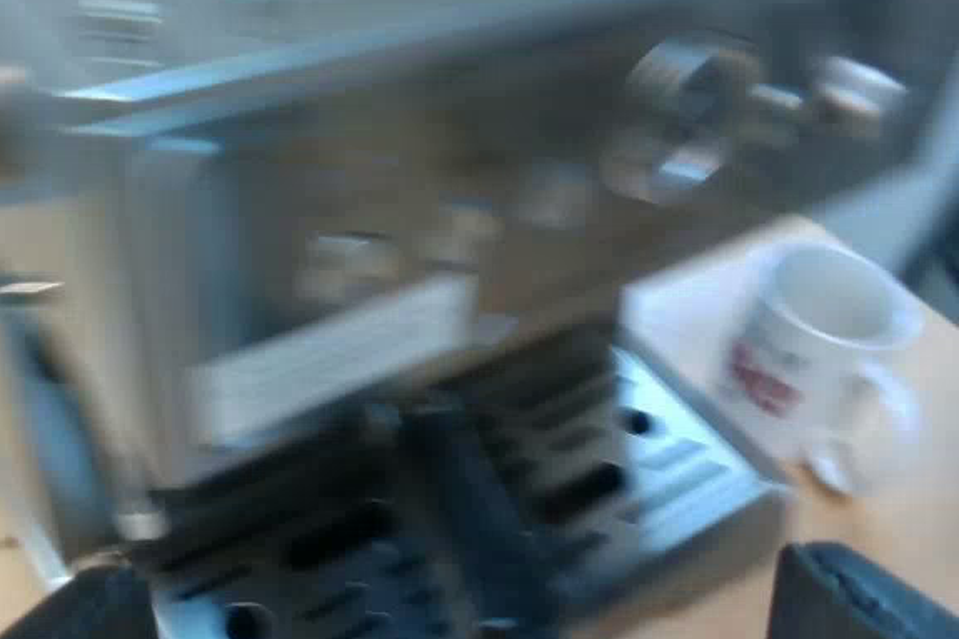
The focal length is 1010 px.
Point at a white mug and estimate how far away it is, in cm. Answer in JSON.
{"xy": [831, 314], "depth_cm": 57.6}
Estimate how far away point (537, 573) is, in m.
0.259
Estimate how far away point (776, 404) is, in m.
0.548
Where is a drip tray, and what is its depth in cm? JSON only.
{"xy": [309, 614], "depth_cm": 40.4}
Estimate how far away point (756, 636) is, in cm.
49.3
